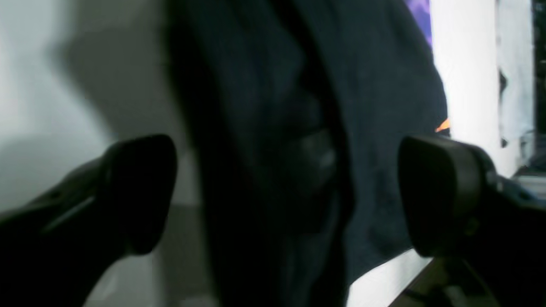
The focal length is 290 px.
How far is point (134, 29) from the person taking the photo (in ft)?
0.379

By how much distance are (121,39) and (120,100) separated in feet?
0.078

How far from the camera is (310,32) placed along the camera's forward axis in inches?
7.03

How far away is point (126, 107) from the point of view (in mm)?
113

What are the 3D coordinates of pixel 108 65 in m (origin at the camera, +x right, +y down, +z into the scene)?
(-0.061, -0.033, 0.109)

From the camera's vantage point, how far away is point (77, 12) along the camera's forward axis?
0.103m

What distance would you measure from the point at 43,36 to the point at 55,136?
33 mm

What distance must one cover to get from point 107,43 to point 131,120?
0.029 meters

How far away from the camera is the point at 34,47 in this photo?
0.097 m

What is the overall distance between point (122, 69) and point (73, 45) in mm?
16

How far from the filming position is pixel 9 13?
3.68 inches

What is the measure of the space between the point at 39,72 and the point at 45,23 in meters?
0.017

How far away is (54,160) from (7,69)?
0.100 ft

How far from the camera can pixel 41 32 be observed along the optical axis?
0.098m

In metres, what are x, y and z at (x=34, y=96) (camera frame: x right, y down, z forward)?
(-0.076, -0.018, 0.096)

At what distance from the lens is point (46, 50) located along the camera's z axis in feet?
0.323

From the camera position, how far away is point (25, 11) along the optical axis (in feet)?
0.314

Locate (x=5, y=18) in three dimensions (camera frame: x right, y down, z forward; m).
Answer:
(-0.083, -0.042, 0.093)
